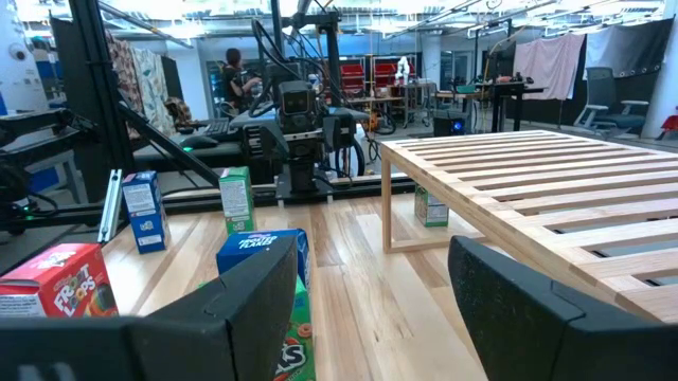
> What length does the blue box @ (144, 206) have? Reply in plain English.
The overall length of the blue box @ (144, 206) works out to 0.130 metres.
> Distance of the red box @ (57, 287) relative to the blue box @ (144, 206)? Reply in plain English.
The real-world distance between the blue box @ (144, 206) and the red box @ (57, 287) is approximately 0.302 metres.
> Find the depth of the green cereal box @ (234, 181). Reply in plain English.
The green cereal box @ (234, 181) is at a depth of 0.543 metres.
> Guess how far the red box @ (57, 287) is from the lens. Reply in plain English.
The red box @ (57, 287) is at a depth of 0.267 metres.
